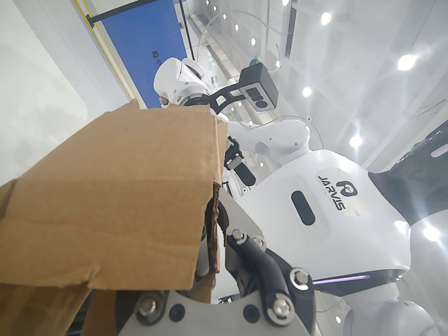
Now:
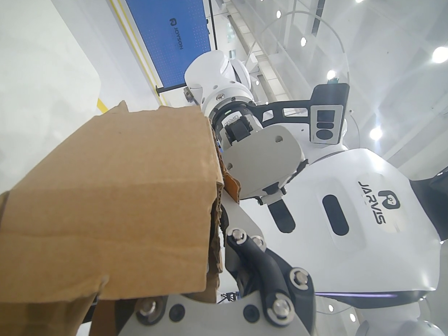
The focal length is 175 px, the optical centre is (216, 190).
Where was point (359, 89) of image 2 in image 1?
[334, 102]
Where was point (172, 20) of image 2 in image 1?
[155, 52]
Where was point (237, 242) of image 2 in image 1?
on the gripper
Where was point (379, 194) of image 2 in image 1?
[337, 184]
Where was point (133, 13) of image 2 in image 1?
[118, 47]
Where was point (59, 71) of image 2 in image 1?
[49, 101]
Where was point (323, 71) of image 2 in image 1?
[299, 89]
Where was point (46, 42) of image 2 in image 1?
[36, 77]
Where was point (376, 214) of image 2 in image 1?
[336, 202]
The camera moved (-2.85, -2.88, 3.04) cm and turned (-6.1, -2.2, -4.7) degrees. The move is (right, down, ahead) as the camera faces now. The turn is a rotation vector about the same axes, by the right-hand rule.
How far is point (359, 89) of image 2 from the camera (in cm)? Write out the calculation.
In image 1: (334, 102)
Lens distortion: too large to triangulate
Estimated depth ≈ 371.8 cm
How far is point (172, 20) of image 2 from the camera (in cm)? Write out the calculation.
In image 1: (155, 52)
Lens distortion: too large to triangulate
Estimated depth ≈ 209.1 cm
